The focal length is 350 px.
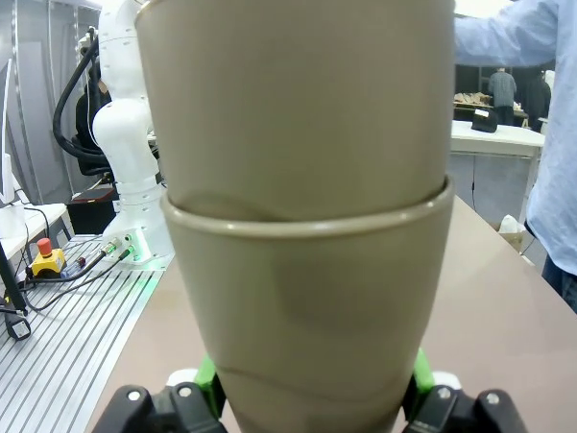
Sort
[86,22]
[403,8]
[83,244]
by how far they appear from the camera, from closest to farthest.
[403,8], [83,244], [86,22]

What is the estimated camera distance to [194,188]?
6.4 centimetres

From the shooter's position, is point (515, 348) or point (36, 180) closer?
point (515, 348)

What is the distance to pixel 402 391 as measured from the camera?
3.80 inches

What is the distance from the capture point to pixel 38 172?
122.56 inches

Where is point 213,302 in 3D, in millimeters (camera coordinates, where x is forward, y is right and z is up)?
(74, -17, -19)

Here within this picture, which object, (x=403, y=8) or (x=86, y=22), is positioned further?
(x=86, y=22)

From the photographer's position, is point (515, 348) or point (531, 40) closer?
point (515, 348)

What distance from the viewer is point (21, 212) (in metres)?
0.76

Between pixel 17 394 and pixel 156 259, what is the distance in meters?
0.47

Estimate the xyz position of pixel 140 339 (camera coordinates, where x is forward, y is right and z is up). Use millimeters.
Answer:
(380, -182, -149)

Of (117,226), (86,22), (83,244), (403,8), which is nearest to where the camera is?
(403,8)

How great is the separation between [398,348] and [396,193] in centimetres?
4.2

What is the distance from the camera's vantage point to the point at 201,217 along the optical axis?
6.6 cm

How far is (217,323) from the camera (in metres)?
0.08

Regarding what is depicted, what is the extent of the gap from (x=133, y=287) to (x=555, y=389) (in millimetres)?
789

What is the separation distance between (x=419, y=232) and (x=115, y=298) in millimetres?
763

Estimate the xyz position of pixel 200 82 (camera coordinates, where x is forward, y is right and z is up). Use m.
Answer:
(0.054, -0.015, 0.023)

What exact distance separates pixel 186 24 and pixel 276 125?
0.077 feet

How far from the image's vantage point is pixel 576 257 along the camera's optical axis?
44.5cm

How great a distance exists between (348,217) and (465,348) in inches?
14.21

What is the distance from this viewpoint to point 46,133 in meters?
3.22

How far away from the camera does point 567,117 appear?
431mm
